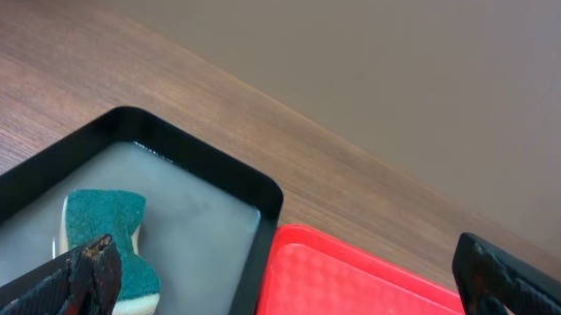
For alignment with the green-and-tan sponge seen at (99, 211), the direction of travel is left.
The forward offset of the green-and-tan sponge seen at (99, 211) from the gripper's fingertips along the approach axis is 11.2 centimetres.
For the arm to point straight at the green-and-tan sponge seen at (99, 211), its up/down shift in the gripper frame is 7.7 centimetres down.
